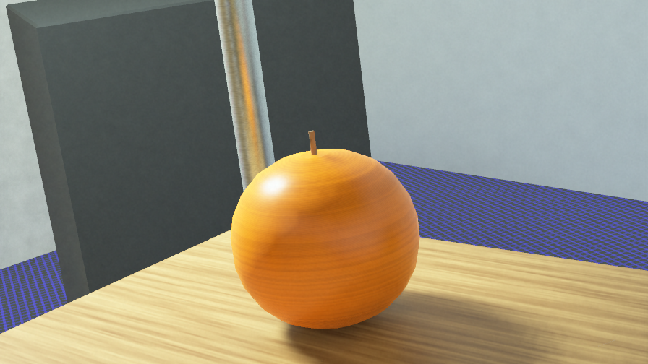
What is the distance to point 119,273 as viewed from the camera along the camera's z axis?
158.2 centimetres

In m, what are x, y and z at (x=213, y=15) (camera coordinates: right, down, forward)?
(-0.170, -0.257, 1.549)

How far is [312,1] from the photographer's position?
5.256 feet

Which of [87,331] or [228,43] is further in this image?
[228,43]

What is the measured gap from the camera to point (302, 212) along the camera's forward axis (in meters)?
0.40

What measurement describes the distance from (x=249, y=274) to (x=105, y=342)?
8.3 cm

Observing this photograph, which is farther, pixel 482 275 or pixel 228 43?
pixel 228 43

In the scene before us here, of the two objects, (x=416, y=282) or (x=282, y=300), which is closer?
(x=282, y=300)

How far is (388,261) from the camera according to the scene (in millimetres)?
404

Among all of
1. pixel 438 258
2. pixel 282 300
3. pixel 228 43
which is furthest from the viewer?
pixel 228 43

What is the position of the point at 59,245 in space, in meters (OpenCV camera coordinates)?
(-0.529, 0.127, 2.007)

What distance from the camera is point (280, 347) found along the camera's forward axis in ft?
1.38

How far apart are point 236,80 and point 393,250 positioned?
0.20 metres

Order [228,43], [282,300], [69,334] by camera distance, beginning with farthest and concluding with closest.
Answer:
[228,43] → [69,334] → [282,300]

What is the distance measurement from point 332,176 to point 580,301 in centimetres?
12.1

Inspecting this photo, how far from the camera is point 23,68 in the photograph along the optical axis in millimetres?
1894

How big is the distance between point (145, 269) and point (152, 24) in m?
1.03

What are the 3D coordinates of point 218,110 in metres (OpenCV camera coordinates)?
(-0.167, -0.112, 1.584)

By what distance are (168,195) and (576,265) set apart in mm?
1173

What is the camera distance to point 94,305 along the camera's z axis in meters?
0.49

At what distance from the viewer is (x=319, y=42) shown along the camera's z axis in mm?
1621

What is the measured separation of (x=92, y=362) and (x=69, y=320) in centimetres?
5.6

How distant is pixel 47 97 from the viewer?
153.1cm
